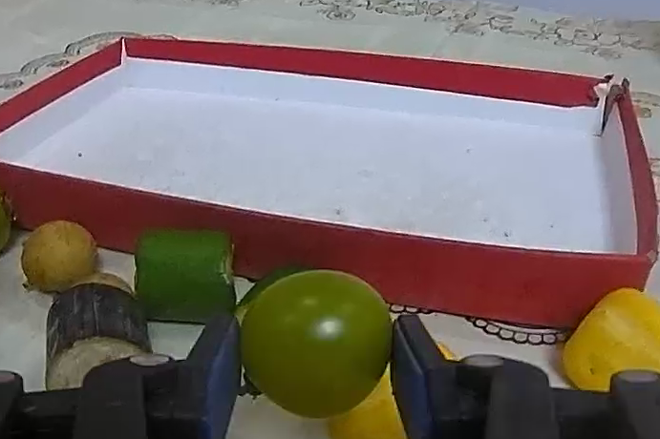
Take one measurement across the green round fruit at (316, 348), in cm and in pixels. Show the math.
Physical size ≈ 3.0 cm
Edges: (316, 270), (316, 418)
Size in the image = 418 - 270 = 148 px
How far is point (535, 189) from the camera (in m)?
0.336
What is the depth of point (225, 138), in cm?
38.7
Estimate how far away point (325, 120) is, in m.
0.410
